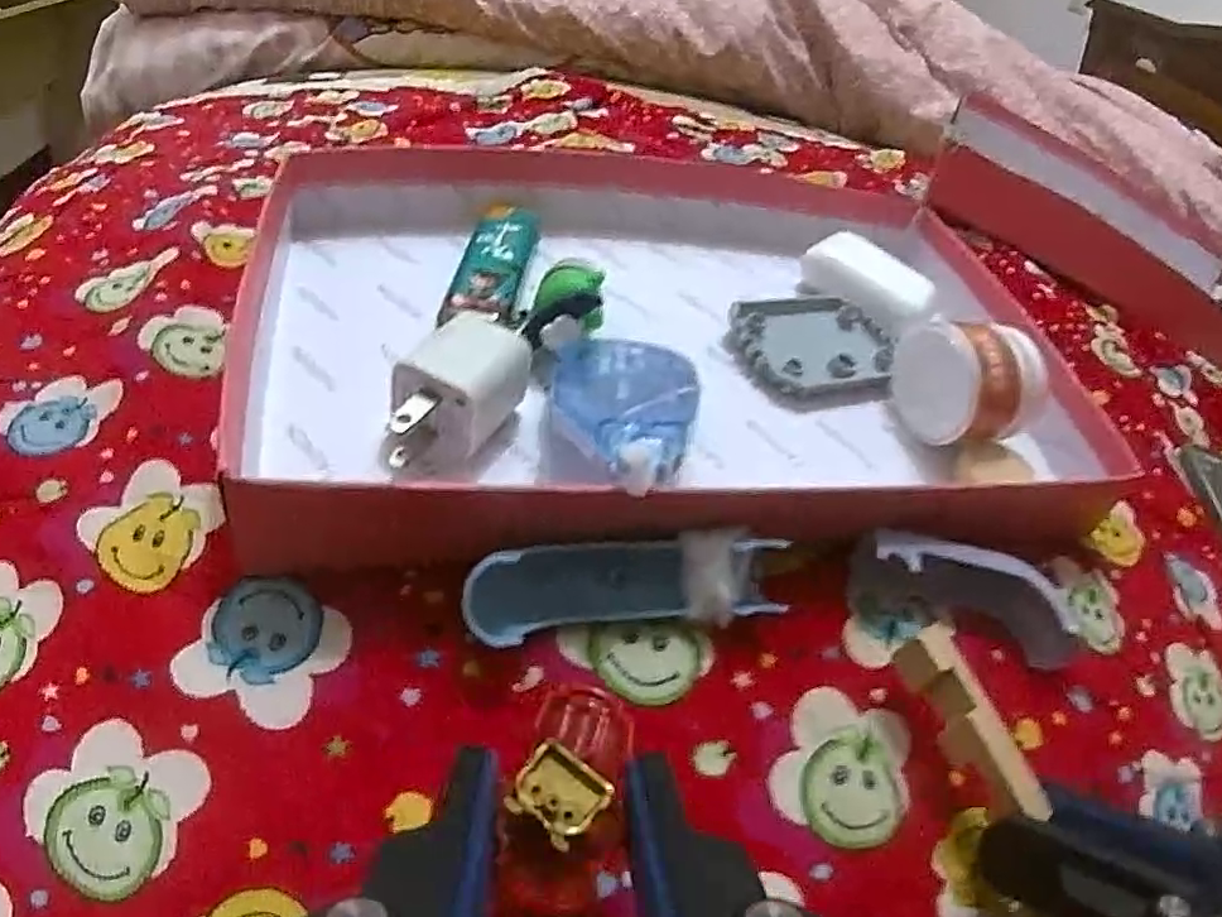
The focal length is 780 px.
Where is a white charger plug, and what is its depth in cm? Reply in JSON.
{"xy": [461, 384], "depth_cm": 18.3}
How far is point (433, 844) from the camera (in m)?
0.095
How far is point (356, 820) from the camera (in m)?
0.145
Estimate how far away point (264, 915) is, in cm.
13.0
